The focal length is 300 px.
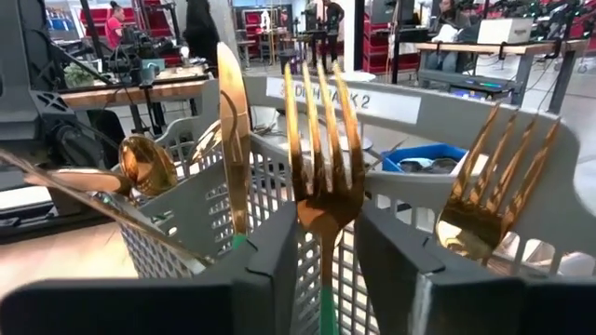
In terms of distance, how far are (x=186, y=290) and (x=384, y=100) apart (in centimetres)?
13.0

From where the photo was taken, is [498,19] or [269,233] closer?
[269,233]

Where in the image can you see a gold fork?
(320, 159)

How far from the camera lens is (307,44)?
5252 mm

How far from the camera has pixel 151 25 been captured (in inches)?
131.05

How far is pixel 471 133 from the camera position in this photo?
11.9 cm

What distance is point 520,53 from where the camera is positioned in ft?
8.083

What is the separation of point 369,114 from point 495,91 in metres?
2.988

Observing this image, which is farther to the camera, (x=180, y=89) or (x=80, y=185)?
(x=180, y=89)

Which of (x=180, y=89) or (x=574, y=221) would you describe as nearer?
(x=574, y=221)

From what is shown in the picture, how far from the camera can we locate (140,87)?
58.64 inches

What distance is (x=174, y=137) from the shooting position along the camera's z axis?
282 mm

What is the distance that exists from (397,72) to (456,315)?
14.654 feet

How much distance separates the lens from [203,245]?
10.11 inches

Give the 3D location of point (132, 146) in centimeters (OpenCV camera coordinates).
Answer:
(-11.4, -1.4, 21.0)

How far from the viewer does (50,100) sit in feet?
1.219

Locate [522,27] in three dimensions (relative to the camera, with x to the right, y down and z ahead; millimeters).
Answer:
(1951, -1195, 2552)
